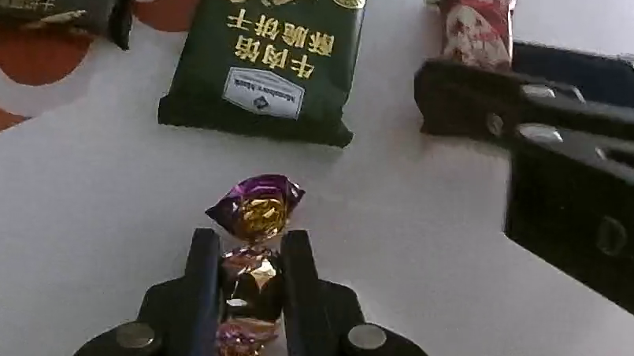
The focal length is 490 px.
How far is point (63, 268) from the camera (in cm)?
12.0
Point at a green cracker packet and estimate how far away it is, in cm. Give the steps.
Pixel: (265, 62)
Endpoints: (199, 1), (361, 22)
Span in pixels = sqrt((361 - 199)^2 + (22 - 1)^2) = 163 px
Physical span: about 4.7 cm
Depth = focal length * physical span / span in pixels = 490 * 4.7 / 163 = 14.1 cm
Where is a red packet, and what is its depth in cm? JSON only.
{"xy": [476, 12], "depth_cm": 13.7}
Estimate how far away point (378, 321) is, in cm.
12.9
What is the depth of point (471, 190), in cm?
14.2
